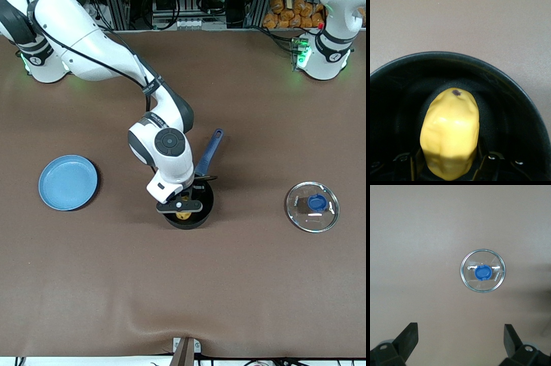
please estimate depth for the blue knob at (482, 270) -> 20.8 inches
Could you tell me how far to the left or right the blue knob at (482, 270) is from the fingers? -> right 2.1 inches
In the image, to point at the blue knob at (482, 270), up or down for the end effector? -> up
